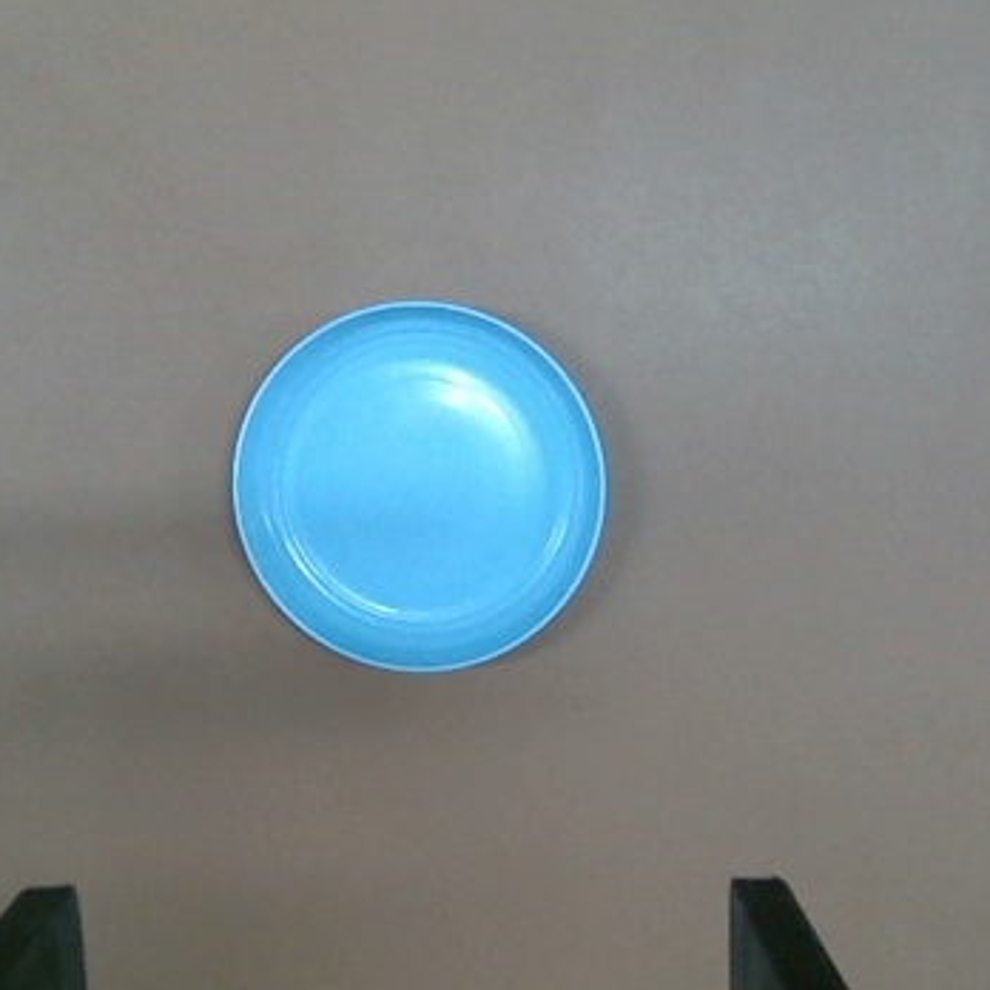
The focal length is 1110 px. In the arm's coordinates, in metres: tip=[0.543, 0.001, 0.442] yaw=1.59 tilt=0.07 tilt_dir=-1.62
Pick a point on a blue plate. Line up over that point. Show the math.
Blue plate: pixel (422, 476)
Where the gripper would land: (513, 517)
Offset right in the picture ≈ -0.049 m
Offset up in the picture ≈ 0.023 m
Picture right, in the arm's axes = (cos(yaw), sin(yaw)) = (cos(1.59), sin(1.59)) = (-0.019, 1.000)
Picture up, in the arm's axes = (-sin(yaw), cos(yaw)) = (-1.000, -0.019)
Move = offset right × picture right + offset up × picture up = -0.049 × (-0.019, 1.000) + 0.023 × (-1.000, -0.019) = (-0.022, -0.049) m
New position = tip + move = (0.543, 0.001) + (-0.022, -0.049) = (0.521, -0.048) m
Distance to move = √((-0.022)² + (-0.049)²) = 0.054 m
Lined up before moving (within 0.02 m)? 0.054 ≥ 0.02, so no
